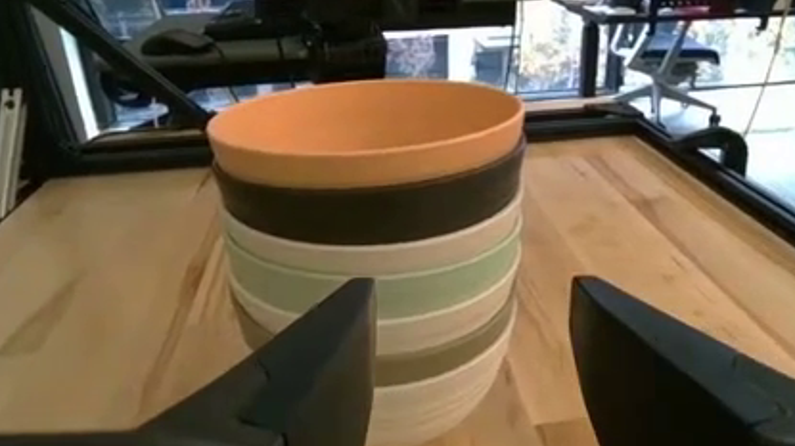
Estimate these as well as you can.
What's the forward offset of the bowl at pixel (357, 134) from the fingertips along the tool axis, in inches? Answer: Approx. 10.1 in.
Should you shift left or right to be lined up with the bowl at pixel (357, 134)? Answer: Confirmed: left.
